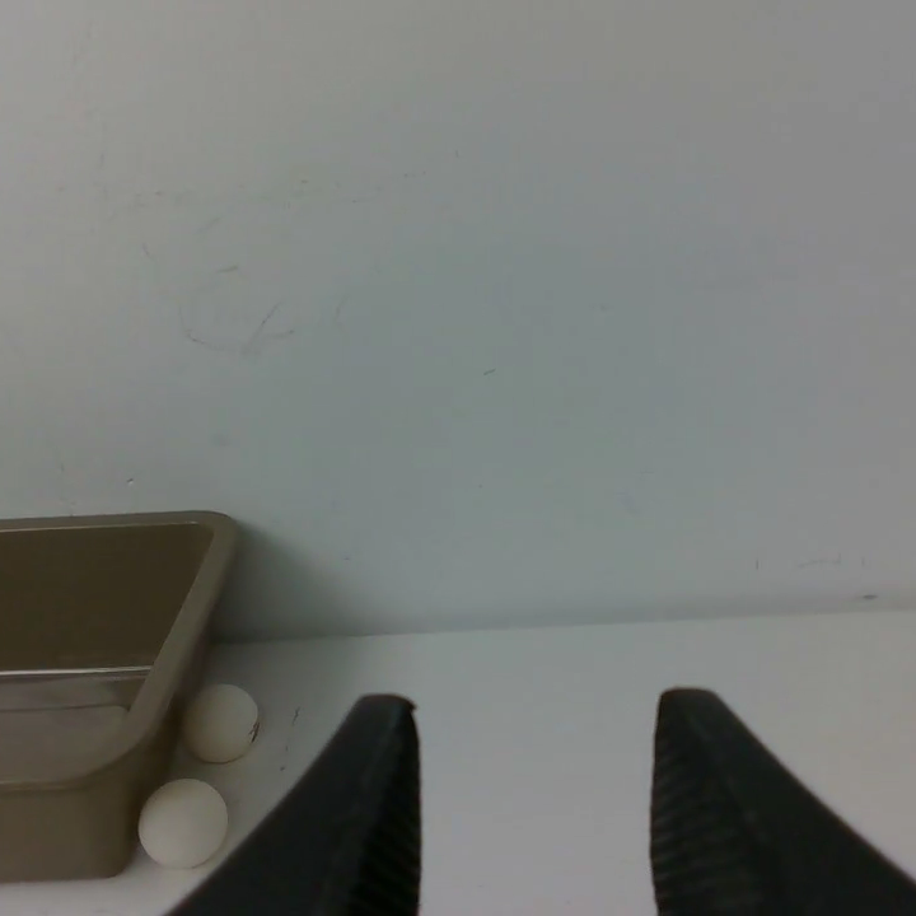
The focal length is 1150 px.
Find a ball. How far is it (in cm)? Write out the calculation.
Pixel: (186, 812)
Opposite edges: (139, 823), (227, 823)
Span in the image = 227 - 139 = 88 px
Physical span: about 3.9 cm
Depth = focal length * physical span / span in the image = 1150 * 3.9 / 88 = 51.0 cm
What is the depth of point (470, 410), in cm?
64.2
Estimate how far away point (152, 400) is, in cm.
64.2
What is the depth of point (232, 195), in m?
0.588
